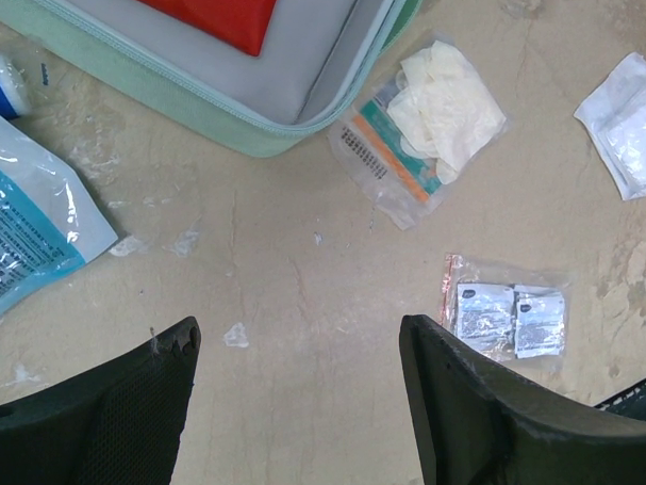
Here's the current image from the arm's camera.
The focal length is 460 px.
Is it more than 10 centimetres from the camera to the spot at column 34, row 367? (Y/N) Y
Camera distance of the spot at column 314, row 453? Approximately 32.5 centimetres
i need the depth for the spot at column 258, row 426 Approximately 31.1 centimetres
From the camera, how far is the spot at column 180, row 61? Approximately 27.1 centimetres
